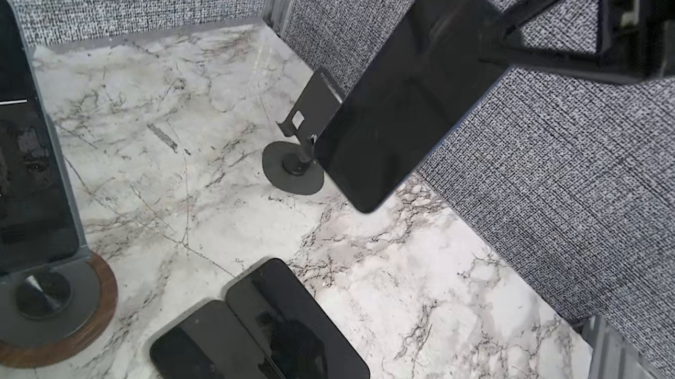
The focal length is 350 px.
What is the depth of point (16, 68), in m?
0.174
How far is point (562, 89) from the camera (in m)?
0.452
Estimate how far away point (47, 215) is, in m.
0.213
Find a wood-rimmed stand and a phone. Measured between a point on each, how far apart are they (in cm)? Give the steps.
Wood-rimmed stand: pixel (33, 321), depth: about 25.3 cm
Phone: pixel (423, 81), depth: about 22.7 cm
Gap across the image: about 31.4 cm
Depth gap = 25.3 - 22.7 = 2.6 cm
Total distance = sqrt(gap across the image^2 + depth gap^2) = sqrt(31.4^2 + 2.6^2) = 31.5 cm
